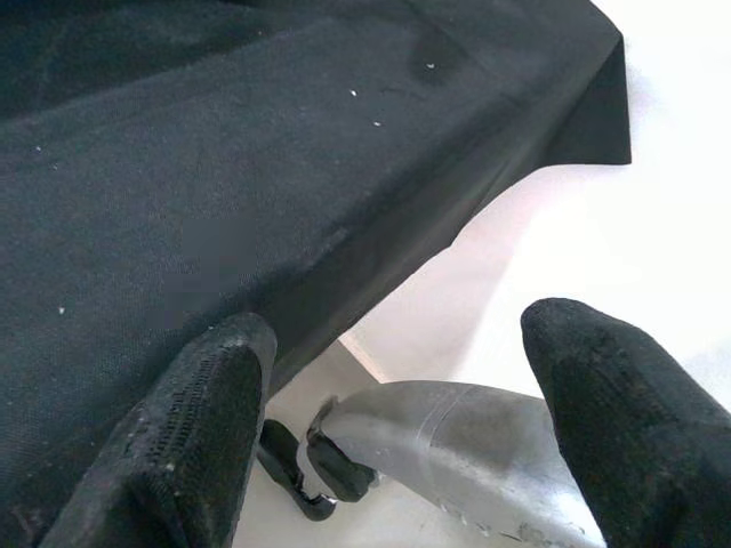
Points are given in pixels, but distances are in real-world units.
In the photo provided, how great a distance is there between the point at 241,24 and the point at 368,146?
0.07 m

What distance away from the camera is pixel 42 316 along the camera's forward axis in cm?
11.0

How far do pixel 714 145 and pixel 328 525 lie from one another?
2.337 feet

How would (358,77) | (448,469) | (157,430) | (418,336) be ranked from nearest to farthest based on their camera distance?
(157,430), (358,77), (448,469), (418,336)

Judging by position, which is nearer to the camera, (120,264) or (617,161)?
(120,264)

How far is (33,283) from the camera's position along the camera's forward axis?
11.4 cm

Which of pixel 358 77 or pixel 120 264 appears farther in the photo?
pixel 358 77

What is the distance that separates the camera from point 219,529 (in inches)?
2.70

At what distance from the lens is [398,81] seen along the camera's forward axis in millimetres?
216

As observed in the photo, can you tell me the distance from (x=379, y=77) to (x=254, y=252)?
119 millimetres

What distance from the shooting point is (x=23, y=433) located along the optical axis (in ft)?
0.31

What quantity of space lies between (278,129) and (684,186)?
37.2 centimetres

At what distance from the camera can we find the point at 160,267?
0.12 metres

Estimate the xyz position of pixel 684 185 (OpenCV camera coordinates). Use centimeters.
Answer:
(26.2, -7.6, 39.3)

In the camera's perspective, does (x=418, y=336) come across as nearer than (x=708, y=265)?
No

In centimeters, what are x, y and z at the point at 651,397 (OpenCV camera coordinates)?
(4.0, 1.7, 6.7)

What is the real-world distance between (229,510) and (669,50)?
0.42m

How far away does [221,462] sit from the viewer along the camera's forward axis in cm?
7.0

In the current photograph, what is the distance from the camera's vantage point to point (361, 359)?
2.870ft

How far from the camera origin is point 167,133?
15.1 centimetres

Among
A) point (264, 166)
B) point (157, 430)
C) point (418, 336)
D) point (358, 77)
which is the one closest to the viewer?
point (157, 430)

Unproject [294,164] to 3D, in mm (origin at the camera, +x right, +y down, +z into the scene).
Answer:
(-28, -39, 163)

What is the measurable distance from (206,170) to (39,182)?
45 millimetres
